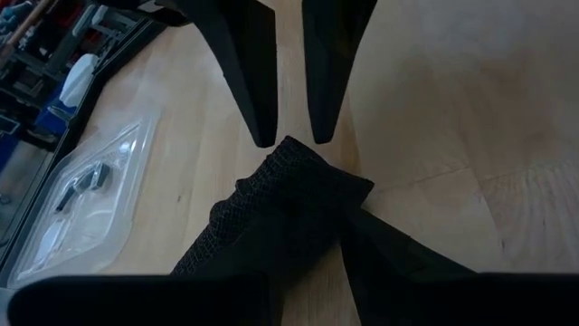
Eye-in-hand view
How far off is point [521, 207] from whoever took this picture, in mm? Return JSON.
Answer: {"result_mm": 95}
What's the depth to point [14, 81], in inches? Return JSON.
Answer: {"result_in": 108.8}
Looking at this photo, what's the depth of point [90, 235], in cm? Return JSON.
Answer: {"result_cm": 28.3}
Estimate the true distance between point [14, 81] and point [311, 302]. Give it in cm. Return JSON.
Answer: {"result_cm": 382.8}
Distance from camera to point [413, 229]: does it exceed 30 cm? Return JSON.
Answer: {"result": false}
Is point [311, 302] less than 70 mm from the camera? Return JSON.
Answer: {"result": false}
